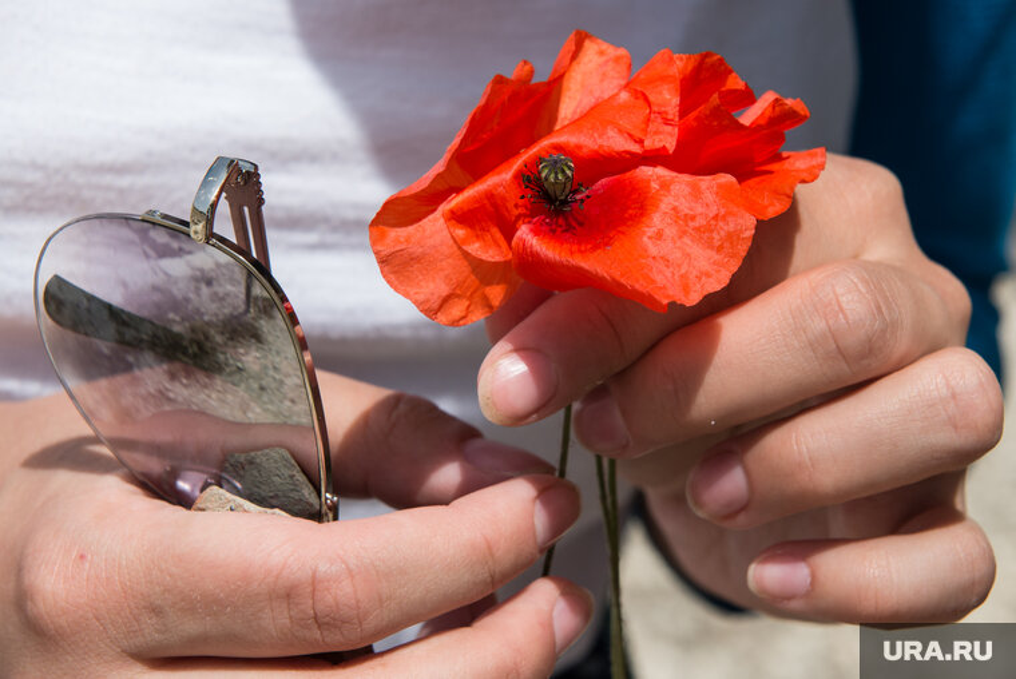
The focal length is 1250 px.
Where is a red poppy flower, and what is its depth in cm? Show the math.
Position in the image: (619, 199)
Opposite edges: (370, 243), (804, 119)
Span in the image = sqrt((804 - 370)^2 + (243 - 119)^2) = 451 px
Real span: about 7.2 cm
Depth = focal length * real span / span in the image = 1250 * 7.2 / 451 = 20.0 cm
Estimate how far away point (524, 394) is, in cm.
21.4
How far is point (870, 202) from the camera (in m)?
0.259
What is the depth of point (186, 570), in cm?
21.2
